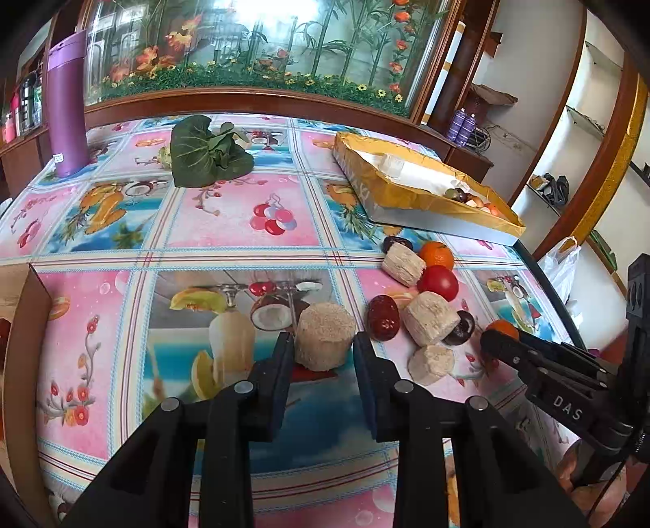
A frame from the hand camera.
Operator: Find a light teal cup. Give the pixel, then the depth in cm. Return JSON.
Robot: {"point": null, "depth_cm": null}
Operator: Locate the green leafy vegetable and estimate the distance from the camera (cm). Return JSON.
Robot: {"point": [207, 152], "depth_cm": 21.7}
